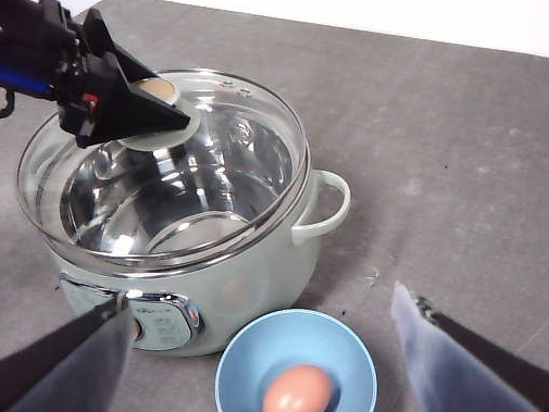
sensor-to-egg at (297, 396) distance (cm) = 37.4
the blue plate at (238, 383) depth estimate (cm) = 39.4
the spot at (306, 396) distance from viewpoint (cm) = 37.4
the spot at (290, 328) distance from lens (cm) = 41.1
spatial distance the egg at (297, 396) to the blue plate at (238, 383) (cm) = 5.1
